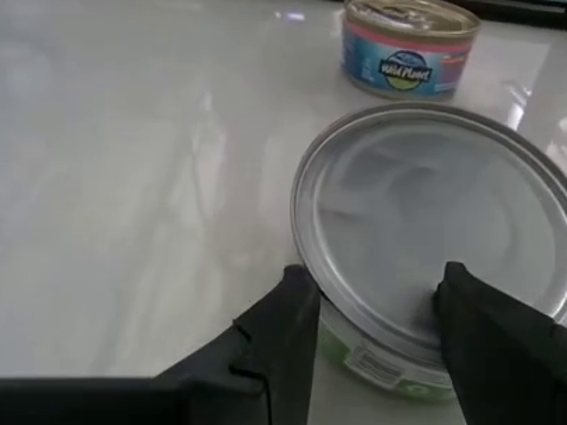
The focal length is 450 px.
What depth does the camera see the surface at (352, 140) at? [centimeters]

13.6

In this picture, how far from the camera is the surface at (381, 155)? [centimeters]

13.6

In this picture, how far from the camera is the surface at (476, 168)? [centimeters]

13.2

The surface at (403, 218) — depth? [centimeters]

12.6

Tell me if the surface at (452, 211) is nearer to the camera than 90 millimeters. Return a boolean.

False

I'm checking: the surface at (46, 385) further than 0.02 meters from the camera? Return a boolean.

True

